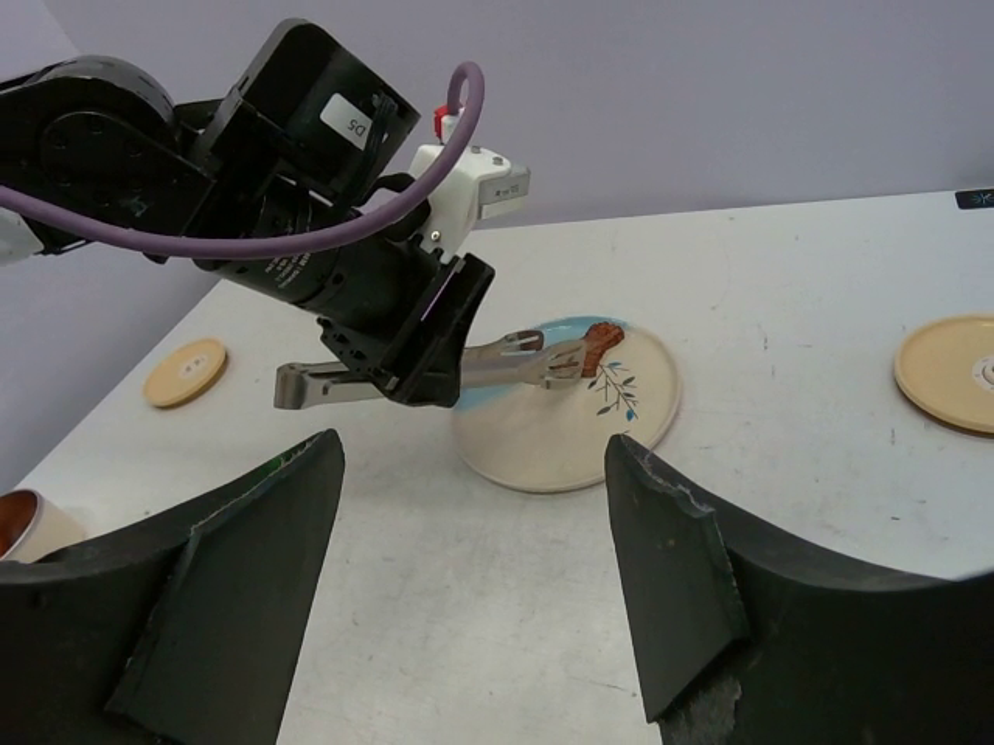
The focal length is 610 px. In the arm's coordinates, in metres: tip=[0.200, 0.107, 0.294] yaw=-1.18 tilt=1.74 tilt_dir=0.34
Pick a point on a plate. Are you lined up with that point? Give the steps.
Plate: at (530, 438)
Going straight down, the gripper lands: below the picture
Gap right in the picture ≈ -0.052 m
Gap up in the picture ≈ 0.264 m
Picture right, in the arm's axes = (cos(yaw), sin(yaw)) = (cos(-1.18), sin(-1.18)) = (0.381, -0.925)
Picture up, in the arm's axes = (-sin(yaw), cos(yaw)) = (0.925, 0.381)
Move = gap right × picture right + gap up × picture up = -0.052 × (0.381, -0.925) + 0.264 × (0.925, 0.381) = (0.224, 0.149) m
Goal = tip + move = (0.200, 0.107) + (0.224, 0.149) = (0.424, 0.256) m
Distance to move = √(0.224² + 0.149²) = 0.269 m
Lined up (within 0.02 m)? 0.269 ≥ 0.02, so no
